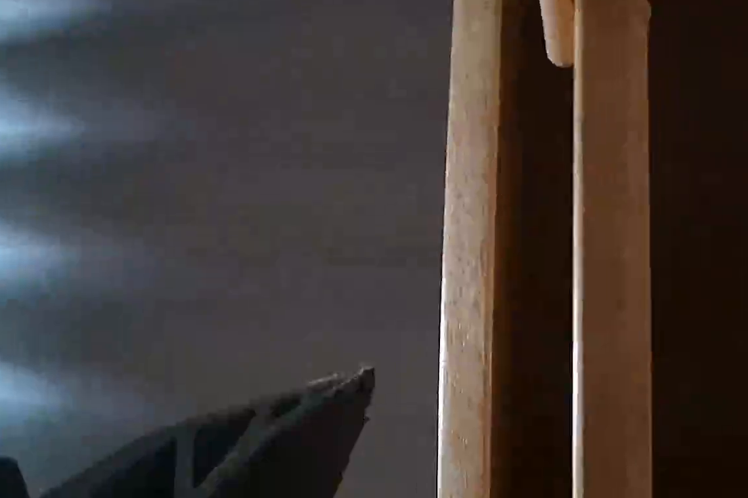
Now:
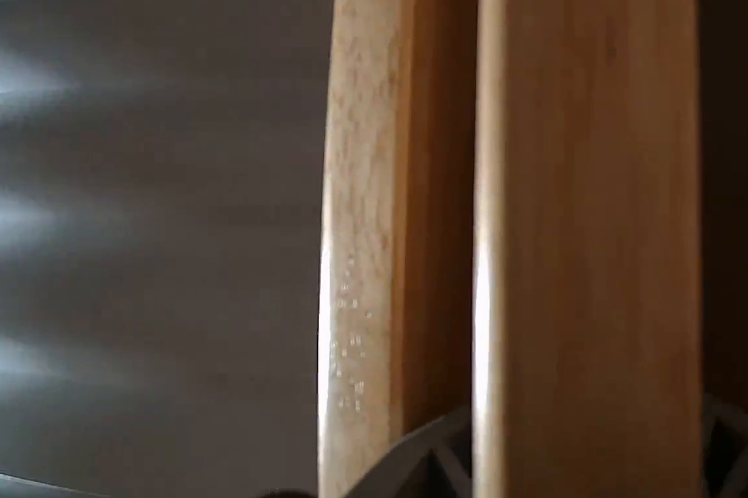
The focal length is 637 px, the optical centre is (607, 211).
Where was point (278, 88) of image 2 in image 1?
[289, 136]
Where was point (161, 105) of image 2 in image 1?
[175, 149]
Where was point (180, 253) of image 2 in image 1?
[193, 290]
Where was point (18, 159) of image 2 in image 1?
[34, 197]
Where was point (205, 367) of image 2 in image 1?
[217, 398]
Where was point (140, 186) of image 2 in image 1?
[155, 226]
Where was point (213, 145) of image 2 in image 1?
[225, 189]
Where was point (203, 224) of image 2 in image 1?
[216, 262]
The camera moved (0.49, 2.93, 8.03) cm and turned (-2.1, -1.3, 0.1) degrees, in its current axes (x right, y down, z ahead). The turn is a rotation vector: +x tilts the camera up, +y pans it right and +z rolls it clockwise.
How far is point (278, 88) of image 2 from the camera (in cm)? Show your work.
Same point in image 1: (289, 136)
Lens distortion: too large to triangulate
Depth by eye ~ 96.3 cm
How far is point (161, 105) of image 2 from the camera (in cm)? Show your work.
Same point in image 1: (175, 149)
Lens distortion: too large to triangulate
Depth by eye ~ 96.6 cm
